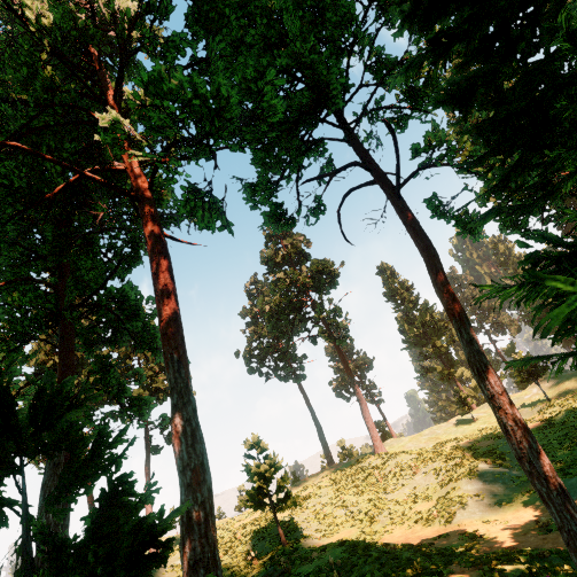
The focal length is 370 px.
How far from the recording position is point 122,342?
66.6 feet

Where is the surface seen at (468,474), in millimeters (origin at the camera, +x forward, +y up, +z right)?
(19657, -10062, 9754)

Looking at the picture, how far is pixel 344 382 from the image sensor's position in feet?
183

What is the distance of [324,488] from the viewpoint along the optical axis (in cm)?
2898

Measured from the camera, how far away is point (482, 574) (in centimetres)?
951

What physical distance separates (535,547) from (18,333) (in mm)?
20871

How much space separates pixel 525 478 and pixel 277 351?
120 feet

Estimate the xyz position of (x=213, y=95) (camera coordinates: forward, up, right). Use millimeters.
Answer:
(8603, 4469, -1728)

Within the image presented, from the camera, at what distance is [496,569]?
9.72 meters

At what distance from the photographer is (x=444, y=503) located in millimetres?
18417

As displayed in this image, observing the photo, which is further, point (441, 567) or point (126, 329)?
point (126, 329)

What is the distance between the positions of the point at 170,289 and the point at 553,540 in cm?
1479

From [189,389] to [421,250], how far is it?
739 centimetres

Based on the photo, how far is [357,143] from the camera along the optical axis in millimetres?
12065

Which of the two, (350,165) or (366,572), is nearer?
(350,165)

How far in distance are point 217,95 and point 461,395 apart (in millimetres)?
39491

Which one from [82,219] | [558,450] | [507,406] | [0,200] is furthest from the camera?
[558,450]

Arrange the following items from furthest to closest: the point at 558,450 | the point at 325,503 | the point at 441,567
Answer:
the point at 325,503, the point at 558,450, the point at 441,567

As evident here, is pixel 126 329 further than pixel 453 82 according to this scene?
Yes

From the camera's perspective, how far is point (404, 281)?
54973 mm

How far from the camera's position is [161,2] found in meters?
11.7

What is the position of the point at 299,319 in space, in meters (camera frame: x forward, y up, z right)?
(43.22, -3.66, 1.36)

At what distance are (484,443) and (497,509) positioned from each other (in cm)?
1003
